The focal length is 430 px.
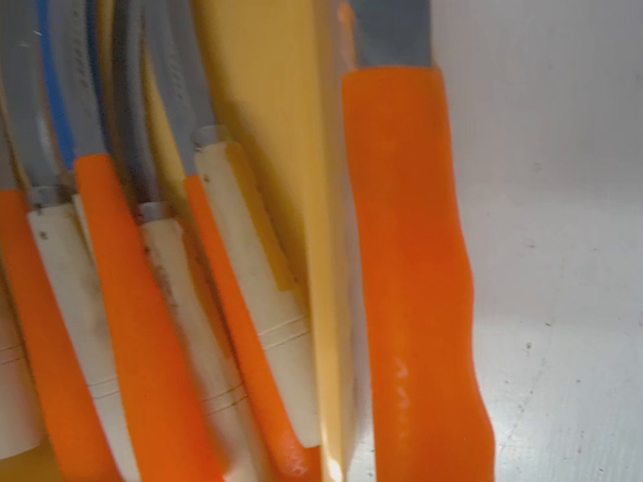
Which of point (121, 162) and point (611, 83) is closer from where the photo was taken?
point (611, 83)

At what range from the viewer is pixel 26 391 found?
0.239 m

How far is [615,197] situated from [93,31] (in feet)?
0.736

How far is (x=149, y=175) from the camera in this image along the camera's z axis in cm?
20.3

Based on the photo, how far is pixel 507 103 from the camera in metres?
0.169

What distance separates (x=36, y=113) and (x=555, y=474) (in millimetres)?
277

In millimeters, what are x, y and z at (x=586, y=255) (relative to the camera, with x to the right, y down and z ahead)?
(113, 5, 166)

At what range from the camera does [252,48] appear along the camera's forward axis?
0.195 meters

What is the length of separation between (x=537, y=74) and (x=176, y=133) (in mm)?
151

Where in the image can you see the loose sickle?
(417, 276)

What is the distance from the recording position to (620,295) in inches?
6.44

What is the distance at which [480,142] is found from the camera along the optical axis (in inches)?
6.87

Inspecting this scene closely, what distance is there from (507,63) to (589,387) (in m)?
0.136

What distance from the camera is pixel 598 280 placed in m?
0.166

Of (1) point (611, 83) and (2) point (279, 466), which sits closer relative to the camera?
(1) point (611, 83)

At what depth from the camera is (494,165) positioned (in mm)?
174

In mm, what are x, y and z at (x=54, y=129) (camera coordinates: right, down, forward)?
(-110, -43, 213)
